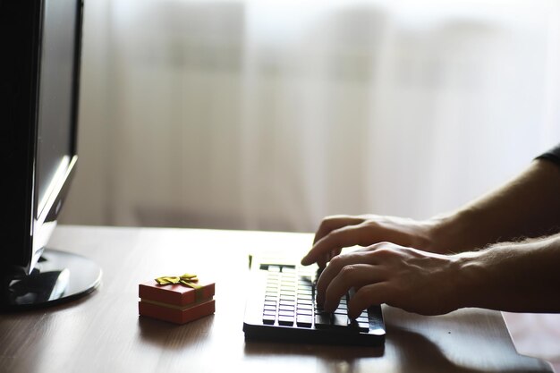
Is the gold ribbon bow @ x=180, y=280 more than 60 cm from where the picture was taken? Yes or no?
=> Yes.
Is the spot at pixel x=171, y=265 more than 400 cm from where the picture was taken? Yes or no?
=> No.
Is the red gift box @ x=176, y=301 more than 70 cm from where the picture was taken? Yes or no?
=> Yes.
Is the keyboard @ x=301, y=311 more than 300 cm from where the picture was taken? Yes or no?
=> No.
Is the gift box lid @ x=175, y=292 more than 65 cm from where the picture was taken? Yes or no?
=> Yes.
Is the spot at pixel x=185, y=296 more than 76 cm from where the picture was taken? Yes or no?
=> Yes.
